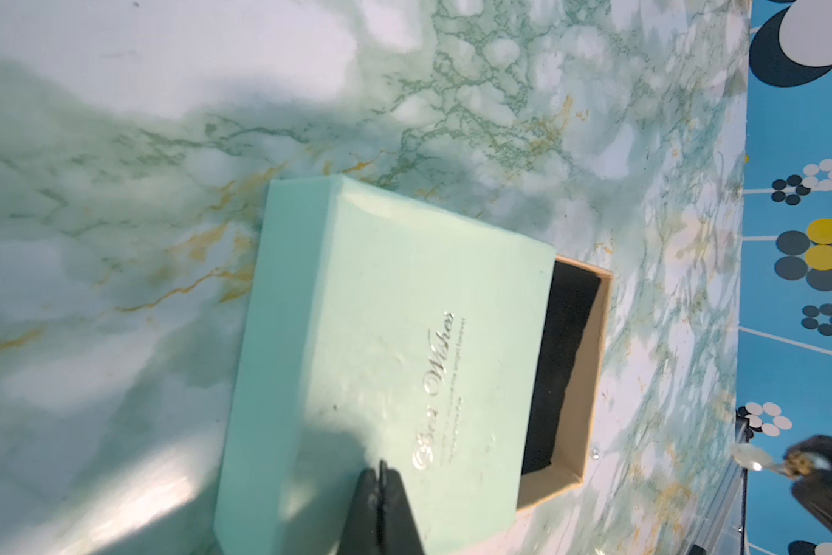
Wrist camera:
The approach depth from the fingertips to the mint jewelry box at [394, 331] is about 2.0 centimeters.
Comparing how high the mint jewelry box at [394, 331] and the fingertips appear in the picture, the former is higher.
